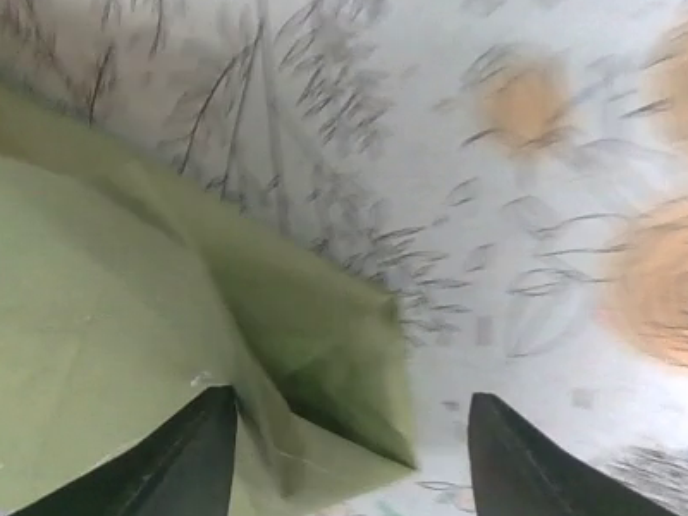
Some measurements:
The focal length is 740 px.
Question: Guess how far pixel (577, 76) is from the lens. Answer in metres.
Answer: That's 0.136 m.

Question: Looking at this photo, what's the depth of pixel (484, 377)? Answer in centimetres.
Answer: 17.4 cm.

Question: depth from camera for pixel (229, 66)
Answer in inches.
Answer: Approximately 6.1 in.

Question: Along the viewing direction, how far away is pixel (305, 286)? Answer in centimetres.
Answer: Roughly 17.0 cm from the viewpoint.

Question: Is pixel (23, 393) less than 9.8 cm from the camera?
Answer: no

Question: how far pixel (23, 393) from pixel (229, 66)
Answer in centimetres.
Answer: My estimate is 11.7 cm.

